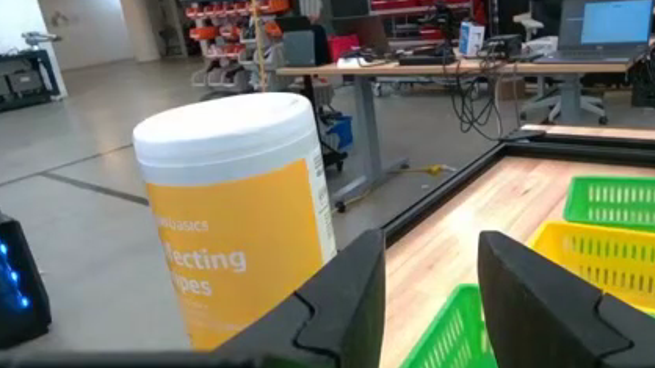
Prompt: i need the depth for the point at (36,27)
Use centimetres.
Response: 587.0 cm

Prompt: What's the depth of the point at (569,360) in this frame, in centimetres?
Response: 6.2 cm

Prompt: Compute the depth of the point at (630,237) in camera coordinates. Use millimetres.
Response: 398 mm

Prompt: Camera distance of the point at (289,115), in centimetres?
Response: 29.3 cm

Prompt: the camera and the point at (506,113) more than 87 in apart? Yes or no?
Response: Yes

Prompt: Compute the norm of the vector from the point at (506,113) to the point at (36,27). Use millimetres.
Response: 5161 mm

